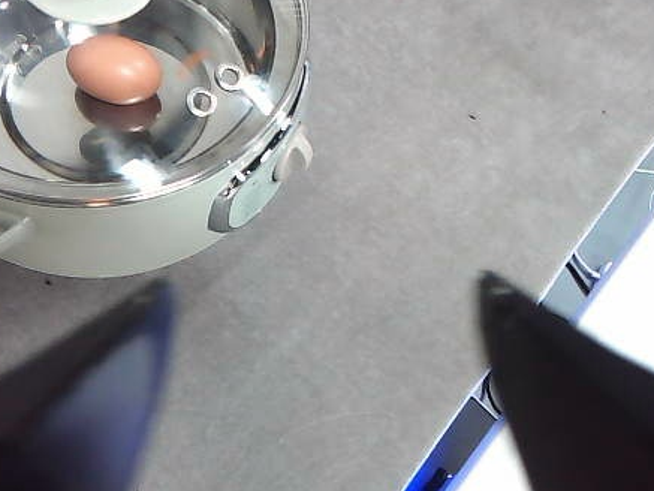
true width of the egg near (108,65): 0.06 meters.
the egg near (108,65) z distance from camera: 0.42 meters.
